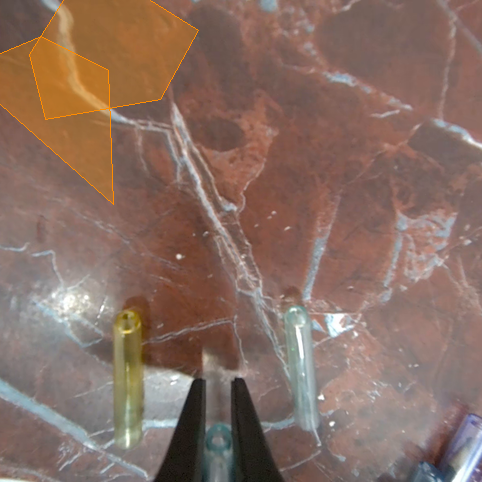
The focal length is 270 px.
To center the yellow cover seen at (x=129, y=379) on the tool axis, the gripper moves 3 cm to the left and 1 cm up.
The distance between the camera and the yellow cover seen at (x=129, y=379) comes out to 9 cm.
